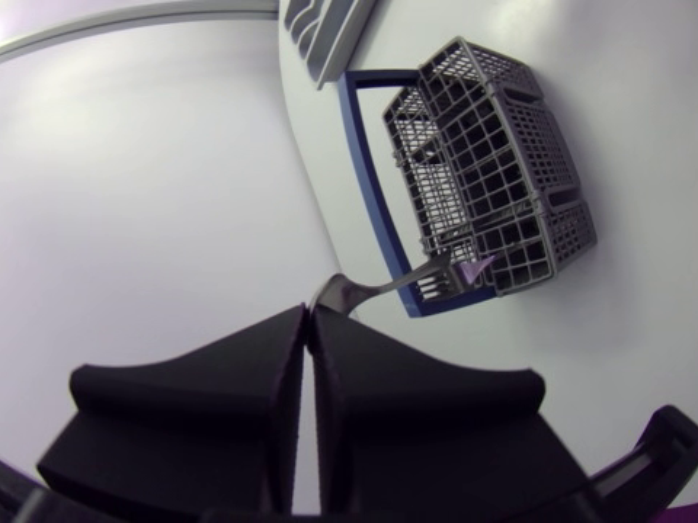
Input: Pixel column 339, row 131 vs the basket at column 483, row 161: is the first one nearer the camera? (Y/N)
Output: N
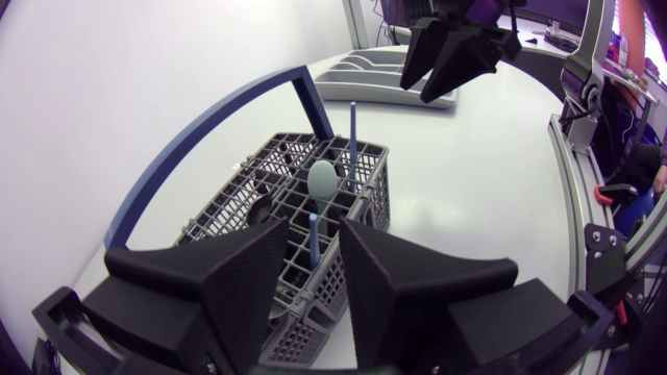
Input: The organizer at column 367, row 76 vs the pale green spoon at column 324, row 179: is the first one nearer the camera? (Y/N)
Output: N
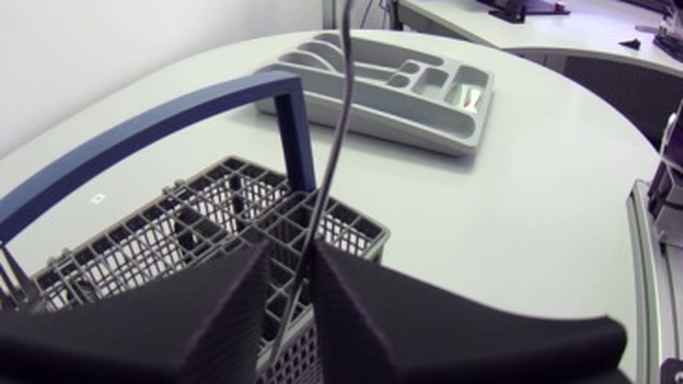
Input: Pixel column 299, row 110 vs the blue handle at column 117, row 141: is the first one nearer the camera? (Y/N)
Output: N
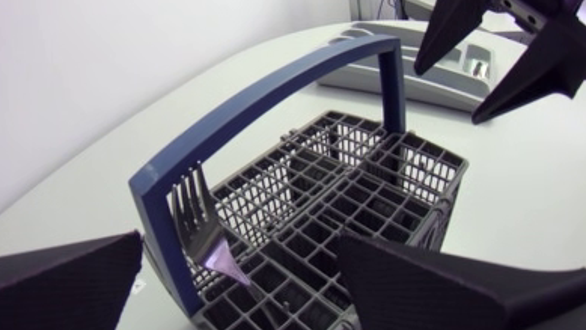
Input: The silver fork at column 199, row 205 vs pixel column 427, row 232: is the first one nearer the camera? (Y/N)
Output: Y
